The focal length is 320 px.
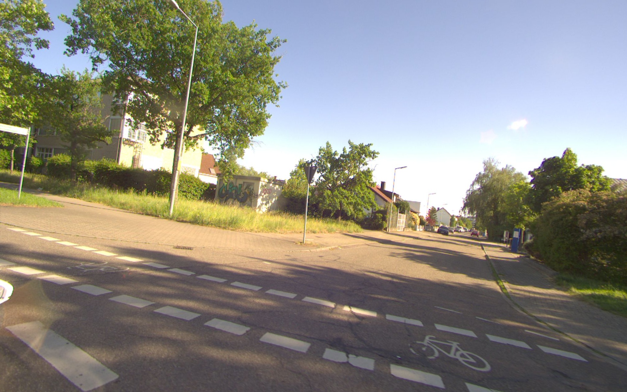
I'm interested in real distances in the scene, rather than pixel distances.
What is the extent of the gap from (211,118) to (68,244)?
40.1 ft

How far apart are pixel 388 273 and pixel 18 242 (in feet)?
28.4

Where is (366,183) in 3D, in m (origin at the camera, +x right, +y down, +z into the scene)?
(3.96, -1.61, 24.95)

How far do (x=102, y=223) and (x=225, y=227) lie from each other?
4.28m

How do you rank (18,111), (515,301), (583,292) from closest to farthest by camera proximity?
(515,301) → (583,292) → (18,111)

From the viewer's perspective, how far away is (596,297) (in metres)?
8.32

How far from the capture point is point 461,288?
27.1 feet

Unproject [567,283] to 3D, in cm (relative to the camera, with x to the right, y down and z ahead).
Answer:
(818, 245, 1043)

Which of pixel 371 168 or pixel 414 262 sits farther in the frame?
pixel 371 168

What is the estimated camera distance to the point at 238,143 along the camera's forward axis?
21193 millimetres

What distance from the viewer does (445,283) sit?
872 cm

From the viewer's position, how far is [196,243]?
32.1ft

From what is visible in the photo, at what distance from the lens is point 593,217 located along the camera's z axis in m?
11.4

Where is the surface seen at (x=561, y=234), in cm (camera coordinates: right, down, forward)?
(932, 106, 1220)

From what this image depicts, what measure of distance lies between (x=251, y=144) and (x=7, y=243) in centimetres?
1540

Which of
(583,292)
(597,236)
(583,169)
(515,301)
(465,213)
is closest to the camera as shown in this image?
(515,301)

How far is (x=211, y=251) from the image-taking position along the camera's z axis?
29.5 feet

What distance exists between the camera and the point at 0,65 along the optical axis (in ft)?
49.5

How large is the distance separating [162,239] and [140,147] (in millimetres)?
33554

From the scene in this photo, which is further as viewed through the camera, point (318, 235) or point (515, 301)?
point (318, 235)

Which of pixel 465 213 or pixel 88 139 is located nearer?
pixel 88 139

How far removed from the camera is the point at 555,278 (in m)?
11.7

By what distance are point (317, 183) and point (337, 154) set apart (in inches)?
152
